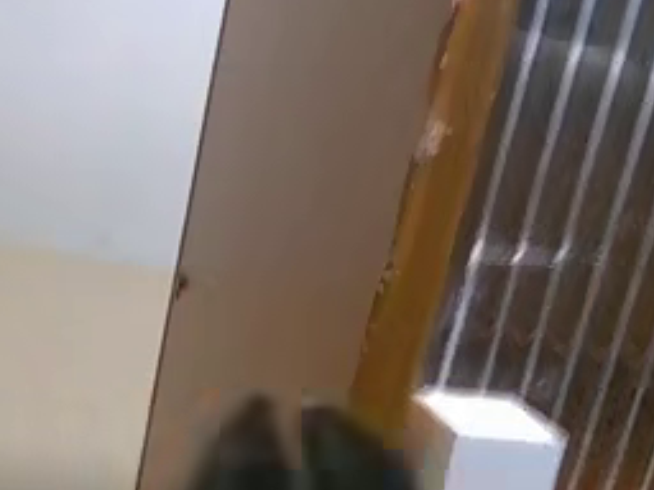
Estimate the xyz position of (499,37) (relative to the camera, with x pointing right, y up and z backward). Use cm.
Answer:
(1.8, 2.2, -11.3)

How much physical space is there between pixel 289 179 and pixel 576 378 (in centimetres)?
5.2

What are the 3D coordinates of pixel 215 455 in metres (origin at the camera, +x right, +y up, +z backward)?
(-0.010, -0.020, -0.092)

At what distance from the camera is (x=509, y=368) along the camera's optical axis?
14.6 cm

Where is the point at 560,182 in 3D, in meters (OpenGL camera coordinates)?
(0.031, 0.008, -0.142)

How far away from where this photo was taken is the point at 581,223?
145mm

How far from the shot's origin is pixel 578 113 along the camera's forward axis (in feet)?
0.460

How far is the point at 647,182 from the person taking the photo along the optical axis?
147 millimetres

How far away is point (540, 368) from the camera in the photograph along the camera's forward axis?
5.86 inches

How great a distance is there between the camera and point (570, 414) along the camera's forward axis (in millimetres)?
153

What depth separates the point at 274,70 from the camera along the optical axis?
18.1 centimetres

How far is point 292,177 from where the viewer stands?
0.157 meters

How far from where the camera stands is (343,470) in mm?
87
